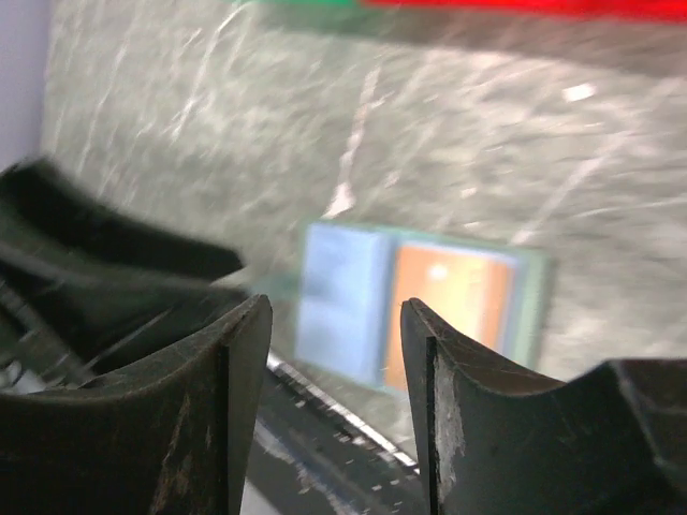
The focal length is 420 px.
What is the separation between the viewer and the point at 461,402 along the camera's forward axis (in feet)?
0.25

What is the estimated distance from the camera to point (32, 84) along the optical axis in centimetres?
54.8

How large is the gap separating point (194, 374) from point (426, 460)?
0.217 feet

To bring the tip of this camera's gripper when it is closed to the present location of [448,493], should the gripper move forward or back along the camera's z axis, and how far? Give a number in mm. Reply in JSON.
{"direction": "back", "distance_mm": 61}

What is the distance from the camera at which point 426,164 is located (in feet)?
0.80

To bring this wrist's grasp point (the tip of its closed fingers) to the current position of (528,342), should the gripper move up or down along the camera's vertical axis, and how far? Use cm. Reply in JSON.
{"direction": "down", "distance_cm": 2.9}

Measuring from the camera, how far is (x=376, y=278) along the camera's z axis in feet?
0.83

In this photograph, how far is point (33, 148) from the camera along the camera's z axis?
57.9 centimetres

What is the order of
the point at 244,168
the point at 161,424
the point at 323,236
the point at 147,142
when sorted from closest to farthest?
1. the point at 161,424
2. the point at 323,236
3. the point at 244,168
4. the point at 147,142

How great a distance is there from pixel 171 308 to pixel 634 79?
237mm

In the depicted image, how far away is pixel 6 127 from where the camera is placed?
55.5cm

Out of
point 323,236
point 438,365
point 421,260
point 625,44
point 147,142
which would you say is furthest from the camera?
point 147,142

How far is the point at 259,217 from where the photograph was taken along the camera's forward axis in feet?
1.07

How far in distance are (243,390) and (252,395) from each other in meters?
0.01

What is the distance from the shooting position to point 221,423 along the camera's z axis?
3.98 inches

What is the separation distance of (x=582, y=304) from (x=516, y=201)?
0.194 feet

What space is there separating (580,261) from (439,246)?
7.0 cm

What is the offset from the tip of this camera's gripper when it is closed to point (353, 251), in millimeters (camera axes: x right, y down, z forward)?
(4, -19, 113)

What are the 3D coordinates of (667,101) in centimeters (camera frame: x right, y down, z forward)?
(13.4, -6.5, 17.8)

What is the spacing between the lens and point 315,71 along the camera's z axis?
286mm

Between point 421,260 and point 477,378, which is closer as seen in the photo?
point 477,378

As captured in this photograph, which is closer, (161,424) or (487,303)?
(161,424)

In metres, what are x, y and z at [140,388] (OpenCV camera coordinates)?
(-0.036, 0.023, 0.072)

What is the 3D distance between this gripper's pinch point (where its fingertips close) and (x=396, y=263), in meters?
0.10

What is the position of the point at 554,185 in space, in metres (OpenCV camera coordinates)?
(0.099, -0.034, 0.205)

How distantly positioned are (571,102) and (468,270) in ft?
0.31

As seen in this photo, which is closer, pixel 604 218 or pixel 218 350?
pixel 218 350
